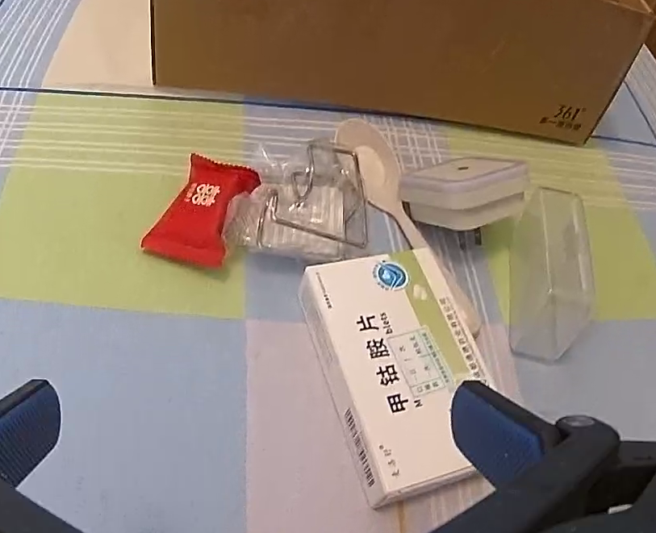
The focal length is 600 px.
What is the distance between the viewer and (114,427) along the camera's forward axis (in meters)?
0.26

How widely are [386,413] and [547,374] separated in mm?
115

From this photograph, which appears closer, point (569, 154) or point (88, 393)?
point (88, 393)

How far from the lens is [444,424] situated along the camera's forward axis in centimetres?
26.4

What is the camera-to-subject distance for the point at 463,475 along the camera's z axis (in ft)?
0.84

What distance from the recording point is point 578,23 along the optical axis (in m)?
0.35

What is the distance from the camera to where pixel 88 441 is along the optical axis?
0.25 metres

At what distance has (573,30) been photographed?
35.7 cm

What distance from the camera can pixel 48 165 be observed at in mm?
337

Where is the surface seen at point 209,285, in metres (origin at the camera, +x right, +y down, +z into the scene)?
(-0.062, 0.010, 0.312)

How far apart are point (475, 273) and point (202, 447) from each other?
0.19m

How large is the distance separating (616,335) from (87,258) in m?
0.32

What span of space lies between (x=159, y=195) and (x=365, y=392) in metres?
0.17

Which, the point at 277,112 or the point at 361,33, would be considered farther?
the point at 277,112

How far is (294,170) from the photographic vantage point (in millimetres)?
352

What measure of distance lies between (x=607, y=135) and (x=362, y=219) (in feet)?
0.89

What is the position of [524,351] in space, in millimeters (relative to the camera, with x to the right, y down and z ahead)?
(111, 48, 323)

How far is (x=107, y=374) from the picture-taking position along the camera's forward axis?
27.0 centimetres

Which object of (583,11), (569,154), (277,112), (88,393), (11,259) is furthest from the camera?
(569,154)

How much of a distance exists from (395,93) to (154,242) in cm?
20.0

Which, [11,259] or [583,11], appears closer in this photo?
[11,259]

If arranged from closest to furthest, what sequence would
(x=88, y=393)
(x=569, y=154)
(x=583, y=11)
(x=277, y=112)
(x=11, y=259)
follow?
(x=88, y=393) < (x=11, y=259) < (x=583, y=11) < (x=277, y=112) < (x=569, y=154)

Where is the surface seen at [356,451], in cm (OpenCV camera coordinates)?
(1.5, 8.7, 27.4)
